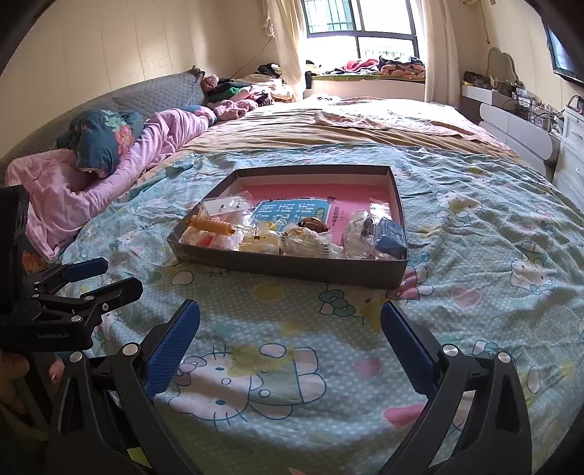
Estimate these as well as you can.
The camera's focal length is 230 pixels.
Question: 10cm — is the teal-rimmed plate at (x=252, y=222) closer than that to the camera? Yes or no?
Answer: not in this picture

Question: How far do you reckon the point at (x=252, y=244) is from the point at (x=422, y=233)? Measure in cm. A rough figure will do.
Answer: 22

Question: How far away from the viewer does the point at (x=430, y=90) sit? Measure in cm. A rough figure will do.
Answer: 174

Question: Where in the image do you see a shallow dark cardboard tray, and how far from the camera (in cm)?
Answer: (x=288, y=267), 23cm

